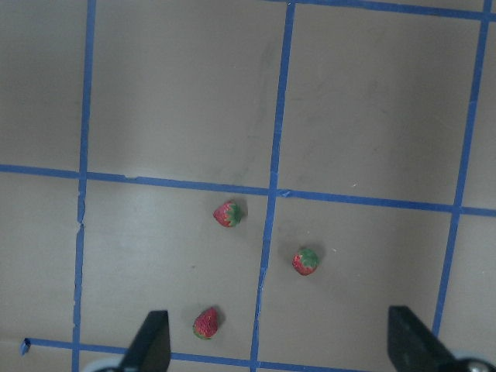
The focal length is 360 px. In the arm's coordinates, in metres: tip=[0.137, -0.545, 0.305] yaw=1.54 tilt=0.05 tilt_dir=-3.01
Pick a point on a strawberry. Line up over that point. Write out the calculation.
Strawberry: at (305, 260)
Going straight down, the gripper lands at: (263, 218)
Gap right in the picture ≈ 0.051 m
Gap up in the picture ≈ -0.048 m
Picture right, in the arm's axes = (cos(yaw), sin(yaw)) = (cos(1.54), sin(1.54)) = (0.031, 1.000)
Picture up, in the arm's axes = (-sin(yaw), cos(yaw)) = (-1.000, 0.031)
Move = gap right * picture right + gap up * picture up = 0.051 * (0.031, 1.000) + (-0.048) * (-1.000, 0.031) = (0.050, 0.050) m
Goal = tip + move = (0.137, -0.545) + (0.050, 0.050) = (0.187, -0.495) m
Distance to move = sqrt(0.050^2 + 0.050^2) = 0.071 m
Already lined up (within 0.02 m)? 0.071 >= 0.02, so no
